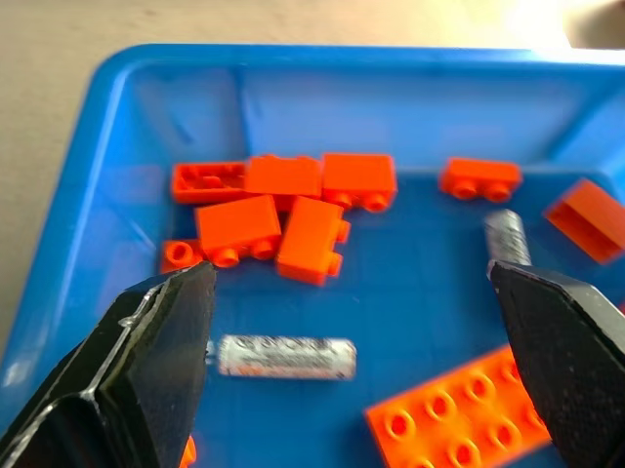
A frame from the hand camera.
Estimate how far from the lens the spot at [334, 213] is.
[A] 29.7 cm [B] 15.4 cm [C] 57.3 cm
[B] 15.4 cm

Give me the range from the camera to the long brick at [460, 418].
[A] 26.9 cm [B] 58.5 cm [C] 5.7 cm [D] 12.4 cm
[D] 12.4 cm

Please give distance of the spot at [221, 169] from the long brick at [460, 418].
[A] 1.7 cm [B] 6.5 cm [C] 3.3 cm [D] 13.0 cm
[D] 13.0 cm

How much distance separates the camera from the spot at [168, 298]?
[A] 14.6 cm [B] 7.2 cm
[B] 7.2 cm

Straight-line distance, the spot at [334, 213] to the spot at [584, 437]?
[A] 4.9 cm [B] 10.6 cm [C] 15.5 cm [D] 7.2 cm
[B] 10.6 cm

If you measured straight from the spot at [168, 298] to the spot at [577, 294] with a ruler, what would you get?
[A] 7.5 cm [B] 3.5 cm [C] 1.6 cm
[A] 7.5 cm

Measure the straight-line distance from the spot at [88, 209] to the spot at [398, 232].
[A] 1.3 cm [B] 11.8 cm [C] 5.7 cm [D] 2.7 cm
[B] 11.8 cm

